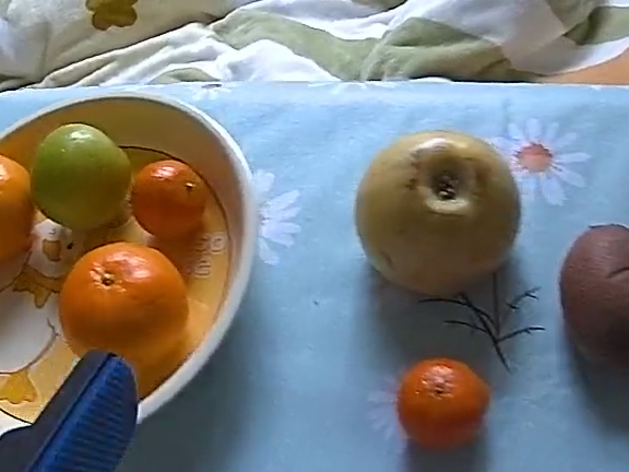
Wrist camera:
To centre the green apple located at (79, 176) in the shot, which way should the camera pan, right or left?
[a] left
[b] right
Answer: a
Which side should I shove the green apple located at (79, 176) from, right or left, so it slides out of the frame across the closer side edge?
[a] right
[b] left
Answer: a
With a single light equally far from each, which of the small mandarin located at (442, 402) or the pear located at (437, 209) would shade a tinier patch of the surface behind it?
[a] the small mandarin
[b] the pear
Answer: a
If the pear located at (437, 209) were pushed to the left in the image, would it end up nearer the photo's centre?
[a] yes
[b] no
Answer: a
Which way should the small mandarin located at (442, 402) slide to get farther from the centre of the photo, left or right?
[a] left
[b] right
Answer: b
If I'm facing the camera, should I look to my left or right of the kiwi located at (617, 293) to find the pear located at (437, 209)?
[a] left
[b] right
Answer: b
